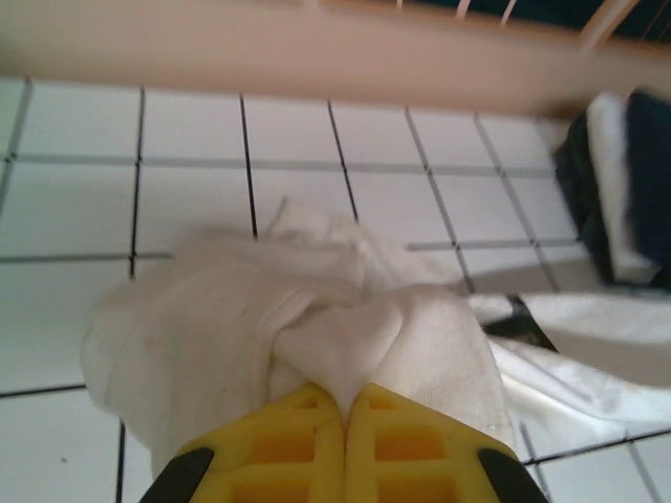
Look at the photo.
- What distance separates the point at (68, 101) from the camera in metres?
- 0.394 m.
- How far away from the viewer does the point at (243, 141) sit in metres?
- 0.422 m.
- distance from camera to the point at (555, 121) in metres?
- 0.583 m.
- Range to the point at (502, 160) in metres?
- 0.507 m.
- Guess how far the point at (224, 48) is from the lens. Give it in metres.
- 0.415 m.
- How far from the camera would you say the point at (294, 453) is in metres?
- 0.073 m.
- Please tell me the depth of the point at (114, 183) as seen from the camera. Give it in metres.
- 0.361 m.
